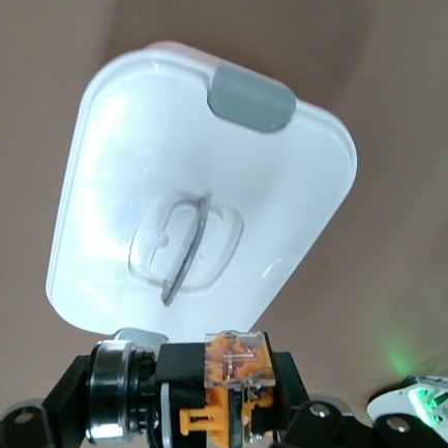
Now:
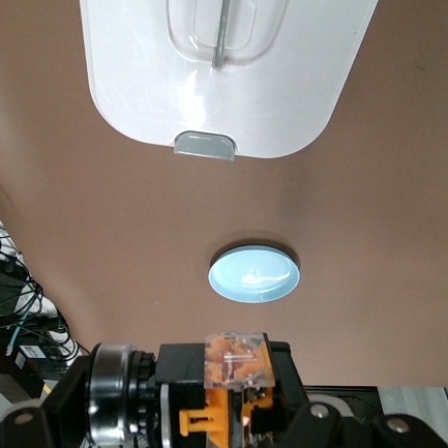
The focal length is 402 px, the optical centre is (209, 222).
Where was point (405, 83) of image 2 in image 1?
[310, 276]
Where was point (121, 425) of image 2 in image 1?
moved
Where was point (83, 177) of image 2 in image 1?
[10, 307]
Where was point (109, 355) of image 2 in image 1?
on the gripper
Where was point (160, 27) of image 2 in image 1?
[122, 263]
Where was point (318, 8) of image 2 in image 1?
[250, 270]
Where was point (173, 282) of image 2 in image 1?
hidden
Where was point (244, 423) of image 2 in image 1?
moved
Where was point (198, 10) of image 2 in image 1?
[156, 257]
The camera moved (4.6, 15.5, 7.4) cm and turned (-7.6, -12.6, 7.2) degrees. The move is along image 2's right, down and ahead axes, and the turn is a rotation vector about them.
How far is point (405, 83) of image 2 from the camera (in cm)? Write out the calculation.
Same point in image 1: (310, 276)
Lens distortion: small
Corrected for the turn = (310, 276) rotated by (7.6, 12.6, -7.2) degrees = (413, 205)
Parallax in y = 205 - 83 = 122 px
Pixels from centre = 205 - 222 = -17 px
Depth = (focal length * move down - pixels from centre * move ahead) / parallax = (402 * 15.5 - (-17) * 7.4) / 122 = (6231 - (-125.8)) / 122 = 6356.8 / 122 = 52.1 cm
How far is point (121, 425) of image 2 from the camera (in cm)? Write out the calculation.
Same point in image 1: it moved, so can't triangulate
Depth ~ 13.1 cm
